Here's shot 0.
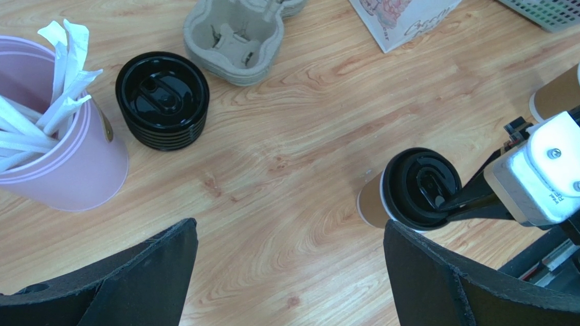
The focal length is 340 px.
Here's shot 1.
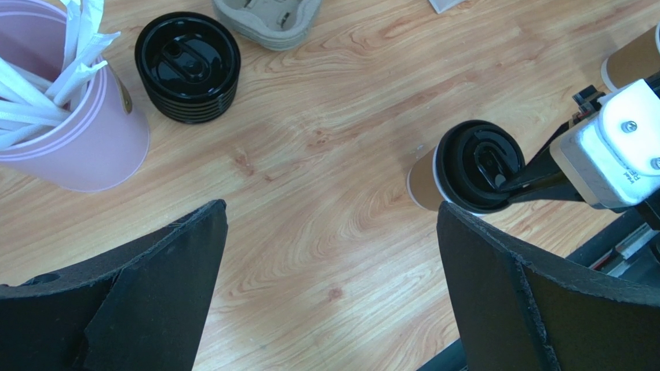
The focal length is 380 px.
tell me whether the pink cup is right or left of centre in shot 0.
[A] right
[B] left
[B] left
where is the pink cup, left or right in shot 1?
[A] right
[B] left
[B] left
